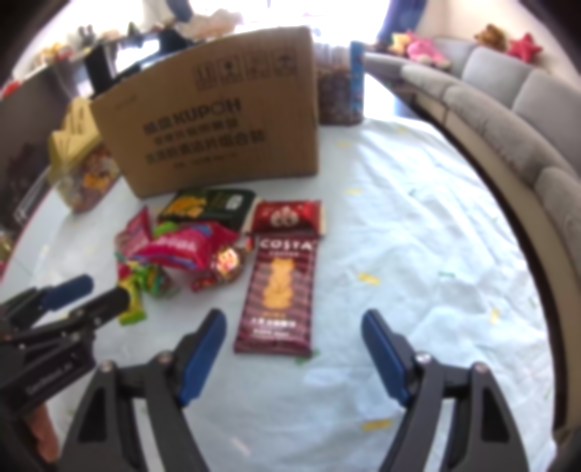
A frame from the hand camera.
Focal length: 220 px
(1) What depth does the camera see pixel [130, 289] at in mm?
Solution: approx. 141 millimetres
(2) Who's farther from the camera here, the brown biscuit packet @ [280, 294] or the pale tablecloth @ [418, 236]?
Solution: the pale tablecloth
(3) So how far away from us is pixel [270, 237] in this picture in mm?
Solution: approx. 166 millimetres
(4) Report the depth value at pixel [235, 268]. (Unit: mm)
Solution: approx. 145 millimetres
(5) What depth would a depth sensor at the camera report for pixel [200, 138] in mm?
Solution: approx. 176 millimetres
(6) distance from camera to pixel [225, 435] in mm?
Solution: approx. 92 millimetres
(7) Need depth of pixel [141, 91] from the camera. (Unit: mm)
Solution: approx. 124 millimetres
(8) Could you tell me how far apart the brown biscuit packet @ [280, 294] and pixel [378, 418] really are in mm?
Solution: approx. 97 millimetres
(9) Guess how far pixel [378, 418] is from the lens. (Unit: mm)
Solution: approx. 91 millimetres
